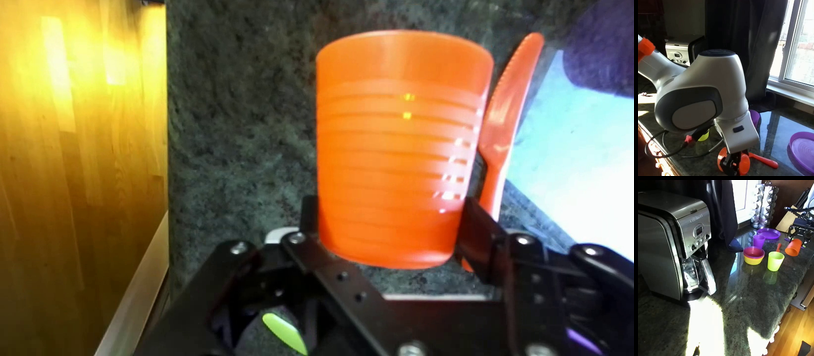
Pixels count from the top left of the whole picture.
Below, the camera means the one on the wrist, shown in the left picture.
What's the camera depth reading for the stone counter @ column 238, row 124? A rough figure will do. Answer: It's 21 cm away.
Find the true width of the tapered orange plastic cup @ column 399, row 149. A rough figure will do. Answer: Maybe 6 cm.
